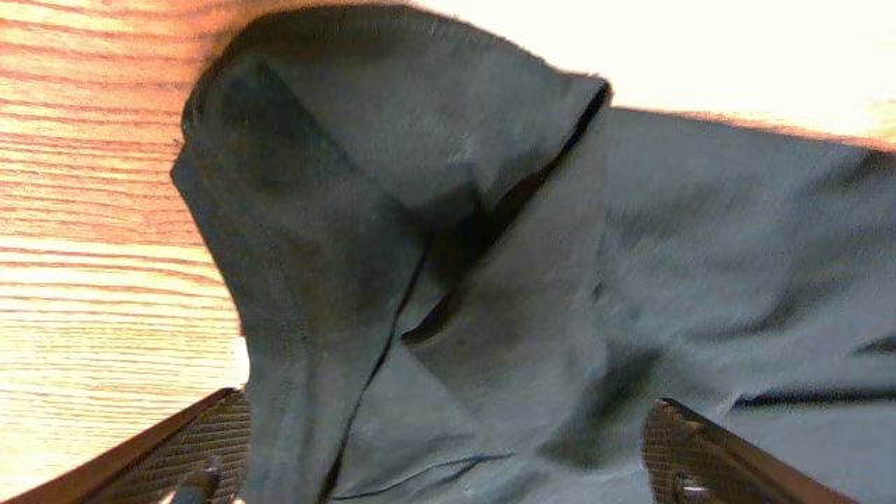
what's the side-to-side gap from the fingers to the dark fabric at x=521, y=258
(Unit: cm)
right 2.8
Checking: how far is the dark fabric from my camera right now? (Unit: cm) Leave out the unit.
17.1
